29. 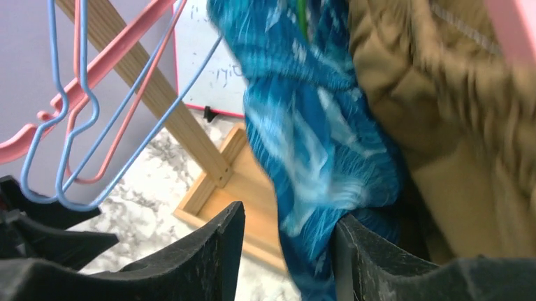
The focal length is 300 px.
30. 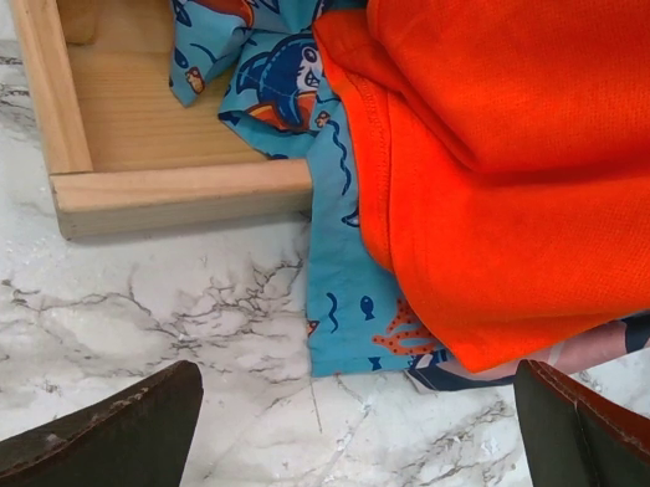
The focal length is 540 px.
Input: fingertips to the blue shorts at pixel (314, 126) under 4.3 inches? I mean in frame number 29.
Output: Yes.
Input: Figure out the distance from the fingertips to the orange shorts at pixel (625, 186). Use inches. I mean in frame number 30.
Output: Around 5.8 inches.
